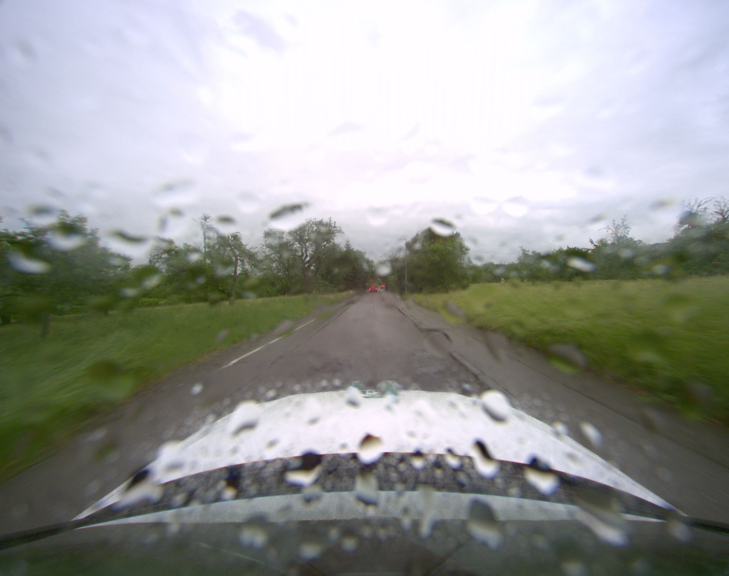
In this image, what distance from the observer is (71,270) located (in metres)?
7.79

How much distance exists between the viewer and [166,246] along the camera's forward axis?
19.3 metres

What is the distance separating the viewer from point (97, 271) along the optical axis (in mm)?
8064

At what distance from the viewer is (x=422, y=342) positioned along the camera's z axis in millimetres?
7507

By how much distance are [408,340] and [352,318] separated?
6814mm

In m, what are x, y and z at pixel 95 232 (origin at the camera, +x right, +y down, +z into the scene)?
(-8.30, -1.62, 8.27)

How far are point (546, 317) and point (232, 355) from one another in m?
7.06

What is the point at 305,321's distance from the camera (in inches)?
537

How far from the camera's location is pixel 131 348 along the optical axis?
17.7ft

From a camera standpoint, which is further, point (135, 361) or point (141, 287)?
point (141, 287)

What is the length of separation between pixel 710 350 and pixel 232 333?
9.89m

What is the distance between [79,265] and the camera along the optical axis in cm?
789

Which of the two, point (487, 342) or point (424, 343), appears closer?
point (487, 342)

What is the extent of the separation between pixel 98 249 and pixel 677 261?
36.0m

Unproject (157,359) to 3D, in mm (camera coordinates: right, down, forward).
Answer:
(-3985, 1355, 5126)

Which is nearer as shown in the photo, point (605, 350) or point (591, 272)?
point (605, 350)

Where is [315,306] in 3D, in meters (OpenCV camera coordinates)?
(-4.05, 1.48, 20.27)

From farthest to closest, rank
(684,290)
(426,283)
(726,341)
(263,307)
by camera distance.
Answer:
1. (426,283)
2. (263,307)
3. (684,290)
4. (726,341)

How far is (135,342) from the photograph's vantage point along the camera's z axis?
5670 mm

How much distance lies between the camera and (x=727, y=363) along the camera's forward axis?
282 centimetres

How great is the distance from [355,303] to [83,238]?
2111 cm

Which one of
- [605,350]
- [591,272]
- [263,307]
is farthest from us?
[591,272]

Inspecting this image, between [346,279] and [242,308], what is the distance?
48.3m
